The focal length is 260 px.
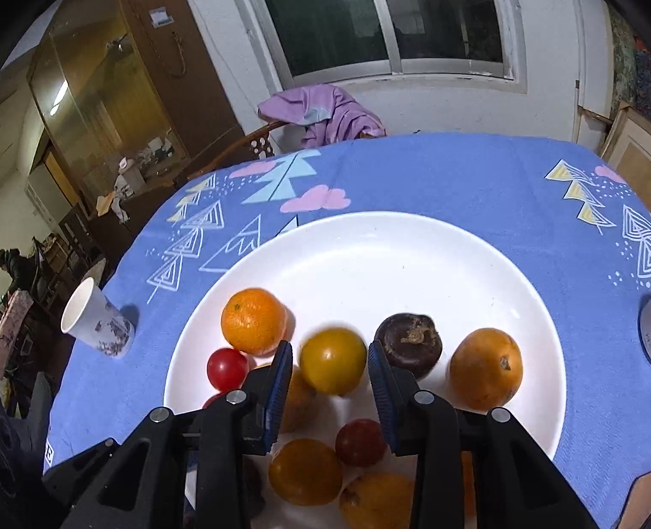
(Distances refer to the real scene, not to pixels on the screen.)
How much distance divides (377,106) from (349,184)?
3.046 feet

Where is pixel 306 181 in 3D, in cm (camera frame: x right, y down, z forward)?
(-2.5, -11.1, 33.8)

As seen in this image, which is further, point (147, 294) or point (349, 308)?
point (147, 294)

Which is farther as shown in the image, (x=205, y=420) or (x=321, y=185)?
(x=321, y=185)

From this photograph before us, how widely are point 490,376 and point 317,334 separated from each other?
0.293ft

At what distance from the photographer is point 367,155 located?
0.34 meters

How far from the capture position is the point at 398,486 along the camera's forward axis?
0.08 metres

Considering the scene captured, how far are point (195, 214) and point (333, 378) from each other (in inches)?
14.59

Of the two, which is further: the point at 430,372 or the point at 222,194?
the point at 222,194

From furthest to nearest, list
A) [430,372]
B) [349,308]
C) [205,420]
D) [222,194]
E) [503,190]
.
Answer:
[222,194], [503,190], [349,308], [430,372], [205,420]

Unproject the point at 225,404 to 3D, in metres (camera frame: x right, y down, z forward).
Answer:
(-0.032, 0.043, 0.069)

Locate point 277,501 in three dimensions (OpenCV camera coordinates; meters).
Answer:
(-0.029, 0.137, 0.105)

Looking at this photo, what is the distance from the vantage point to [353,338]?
0.12m

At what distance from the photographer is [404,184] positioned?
28.0 cm

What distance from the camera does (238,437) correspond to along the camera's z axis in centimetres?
6.0

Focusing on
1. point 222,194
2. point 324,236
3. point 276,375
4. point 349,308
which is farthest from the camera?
point 222,194

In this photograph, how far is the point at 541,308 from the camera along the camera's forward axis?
116 mm

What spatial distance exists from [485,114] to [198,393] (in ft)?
4.21

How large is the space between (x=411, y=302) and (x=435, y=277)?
2.6cm

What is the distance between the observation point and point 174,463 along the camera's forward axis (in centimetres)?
5.0

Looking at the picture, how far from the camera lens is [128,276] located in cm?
33.4

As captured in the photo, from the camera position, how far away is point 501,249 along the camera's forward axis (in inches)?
7.53

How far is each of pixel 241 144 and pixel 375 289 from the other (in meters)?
0.93
